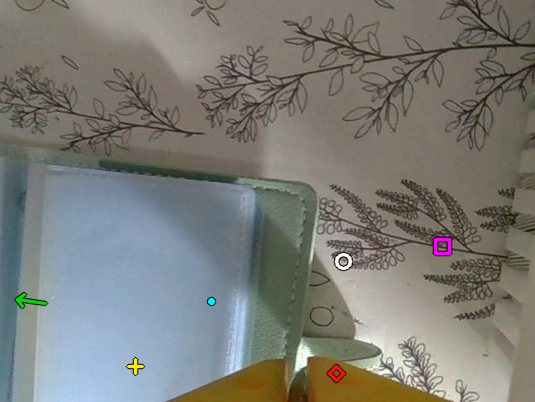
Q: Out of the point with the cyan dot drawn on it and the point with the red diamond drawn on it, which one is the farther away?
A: The point with the cyan dot drawn on it.
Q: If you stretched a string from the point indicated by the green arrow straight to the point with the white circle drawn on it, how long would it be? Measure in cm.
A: About 8.7 cm.
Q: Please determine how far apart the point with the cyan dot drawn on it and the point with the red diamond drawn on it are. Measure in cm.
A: About 4.3 cm.
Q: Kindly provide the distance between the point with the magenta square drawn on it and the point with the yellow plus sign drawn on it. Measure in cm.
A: About 8.6 cm.
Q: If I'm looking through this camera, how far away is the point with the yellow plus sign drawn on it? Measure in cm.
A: About 11.9 cm.
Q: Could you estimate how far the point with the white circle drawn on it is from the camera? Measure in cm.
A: About 12.2 cm.
